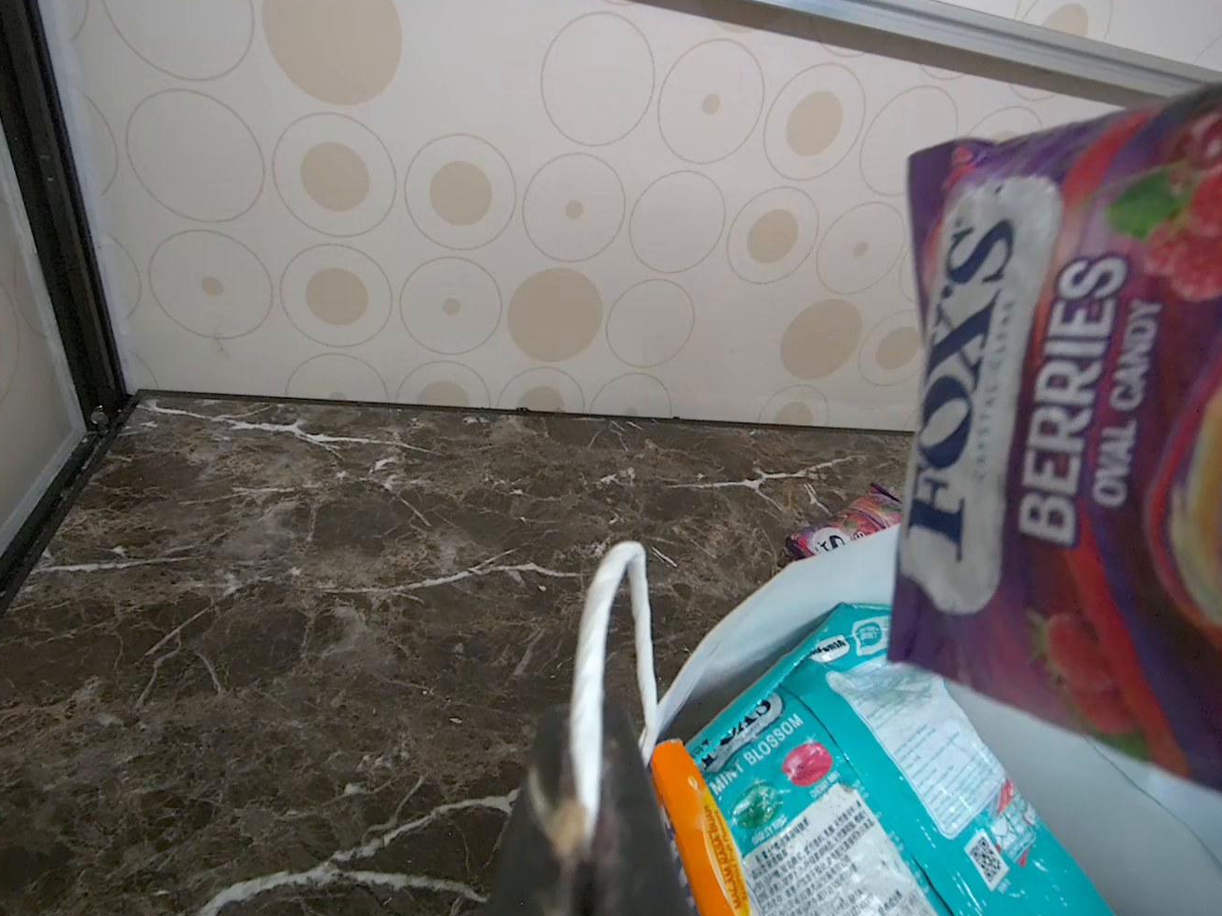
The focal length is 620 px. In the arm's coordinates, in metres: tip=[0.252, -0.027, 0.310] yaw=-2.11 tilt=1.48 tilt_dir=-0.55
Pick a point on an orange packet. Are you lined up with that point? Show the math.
Orange packet: pixel (704, 839)
Going straight down, the gripper lands at: (576, 744)
Error right in the image ~ 0.052 m
Error up in the image ~ 0.030 m, after correcting for the viewing angle (in raw pixels, the point is below the landing spot)
Image right, in the arm's axes = (cos(yaw), sin(yaw)) = (cos(-2.11), sin(-2.11)) = (-0.513, -0.858)
Image up, in the arm's axes = (-sin(yaw), cos(yaw)) = (0.858, -0.513)
Move = error right * image right + error up * image up = 0.052 * (-0.513, -0.858) + 0.030 * (0.858, -0.513) = (-0.001, -0.060) m
New position = tip + move = (0.252, -0.027) + (-0.001, -0.060) = (0.251, -0.087) m
Distance to move = sqrt((-0.001)**2 + (-0.060)**2) = 0.060 m
Lined up (within 0.02 m)? 0.060 >= 0.02, so no
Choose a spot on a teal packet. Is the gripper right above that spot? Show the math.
Teal packet: pixel (890, 835)
Going straight down, the gripper lands at: (576, 744)
Error right in the image ~ 0.122 m
Error up in the image ~ 0.043 m, after correcting for the viewing angle (in raw pixels, the point is below the landing spot)
Image right, in the arm's axes = (cos(yaw), sin(yaw)) = (cos(-2.11), sin(-2.11)) = (-0.513, -0.858)
Image up, in the arm's axes = (-sin(yaw), cos(yaw)) = (0.858, -0.513)
Move = error right * image right + error up * image up = 0.122 * (-0.513, -0.858) + 0.043 * (0.858, -0.513) = (-0.026, -0.127) m
New position = tip + move = (0.252, -0.027) + (-0.026, -0.127) = (0.226, -0.154) m
Distance to move = sqrt((-0.026)**2 + (-0.127)**2) = 0.130 m
Lined up (within 0.02 m)? 0.130 >= 0.02, so no
